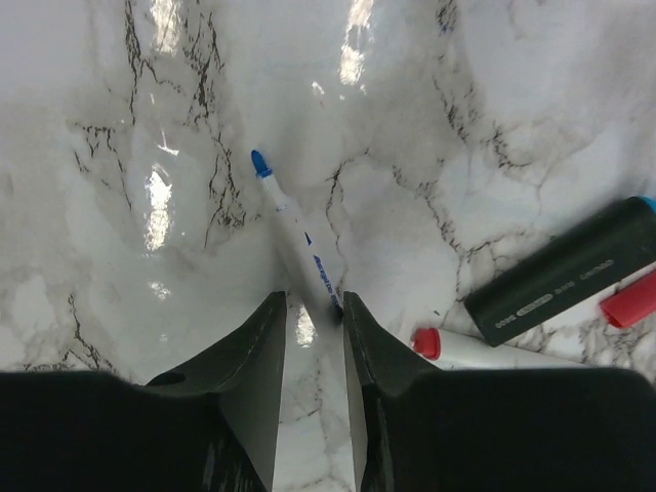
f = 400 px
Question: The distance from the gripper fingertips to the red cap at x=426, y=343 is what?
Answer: roughly 4.9 centimetres

